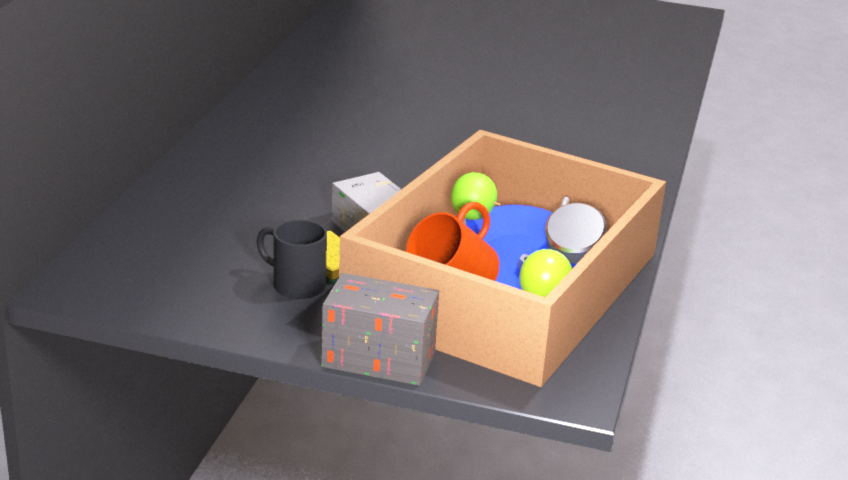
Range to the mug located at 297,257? 1.82 m.
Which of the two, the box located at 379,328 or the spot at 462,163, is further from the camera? The spot at 462,163.
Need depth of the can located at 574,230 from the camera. 1.88 m.
